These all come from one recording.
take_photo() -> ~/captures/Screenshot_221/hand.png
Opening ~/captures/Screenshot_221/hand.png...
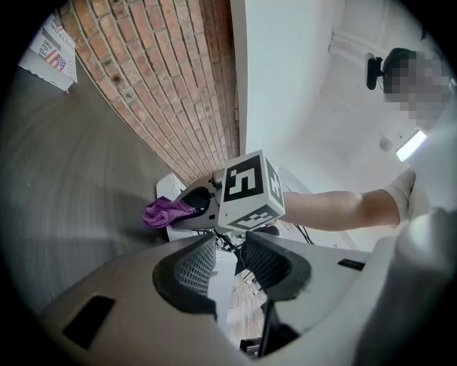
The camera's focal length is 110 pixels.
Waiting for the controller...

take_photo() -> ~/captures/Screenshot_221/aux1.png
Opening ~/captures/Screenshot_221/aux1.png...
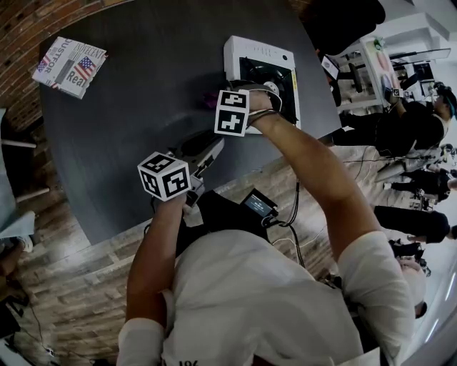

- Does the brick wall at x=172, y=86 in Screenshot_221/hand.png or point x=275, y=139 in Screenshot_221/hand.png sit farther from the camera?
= point x=275, y=139 in Screenshot_221/hand.png
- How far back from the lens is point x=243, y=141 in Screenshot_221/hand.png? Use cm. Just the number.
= 100.0
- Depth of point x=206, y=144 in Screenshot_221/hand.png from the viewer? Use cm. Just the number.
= 86.9
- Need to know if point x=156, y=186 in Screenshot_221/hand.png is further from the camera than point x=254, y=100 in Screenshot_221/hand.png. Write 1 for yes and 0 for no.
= 0
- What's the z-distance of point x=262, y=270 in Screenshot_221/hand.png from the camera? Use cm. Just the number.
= 6.3
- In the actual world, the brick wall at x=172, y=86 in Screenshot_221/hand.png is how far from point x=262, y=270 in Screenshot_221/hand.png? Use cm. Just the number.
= 70.7
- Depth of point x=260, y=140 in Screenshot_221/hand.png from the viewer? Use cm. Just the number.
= 112.3
